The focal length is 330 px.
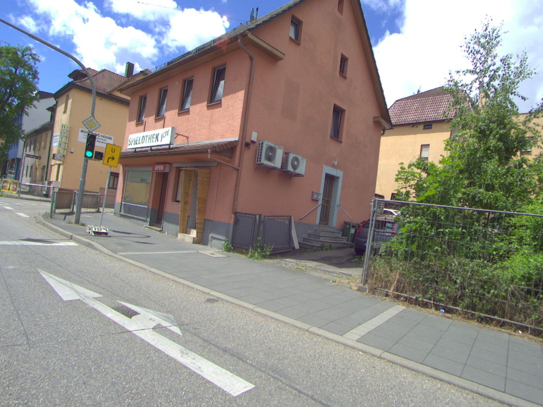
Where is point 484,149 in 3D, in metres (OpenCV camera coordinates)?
(5.09, -1.24, 7.81)

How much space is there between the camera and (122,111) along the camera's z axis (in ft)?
94.2

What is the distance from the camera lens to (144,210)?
1529 centimetres

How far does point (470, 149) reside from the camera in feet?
26.2

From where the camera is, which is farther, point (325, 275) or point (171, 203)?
point (171, 203)

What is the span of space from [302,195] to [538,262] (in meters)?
8.30

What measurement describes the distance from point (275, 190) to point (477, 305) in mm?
7340

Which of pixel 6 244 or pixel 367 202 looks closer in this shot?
pixel 6 244

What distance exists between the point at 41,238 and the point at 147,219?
19.1 ft

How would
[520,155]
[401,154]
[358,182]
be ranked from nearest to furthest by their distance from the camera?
[520,155] → [358,182] → [401,154]

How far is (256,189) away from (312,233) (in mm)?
3245

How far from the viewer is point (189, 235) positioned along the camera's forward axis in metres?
12.0

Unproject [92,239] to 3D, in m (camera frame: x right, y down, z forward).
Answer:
(-4.80, 0.95, 9.20)

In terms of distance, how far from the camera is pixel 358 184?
15522 millimetres

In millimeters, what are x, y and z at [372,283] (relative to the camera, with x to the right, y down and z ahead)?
(2137, 1618, 6954)

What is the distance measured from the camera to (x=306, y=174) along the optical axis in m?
13.0

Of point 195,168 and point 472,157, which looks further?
point 195,168

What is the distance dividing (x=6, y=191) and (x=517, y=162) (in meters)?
30.0

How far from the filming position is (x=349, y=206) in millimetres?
15069

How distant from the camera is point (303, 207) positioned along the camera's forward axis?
13.0 m

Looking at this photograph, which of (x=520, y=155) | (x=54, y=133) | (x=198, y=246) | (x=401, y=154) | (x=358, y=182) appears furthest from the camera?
(x=401, y=154)

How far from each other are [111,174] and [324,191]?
21.4 m

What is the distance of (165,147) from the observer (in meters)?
14.4
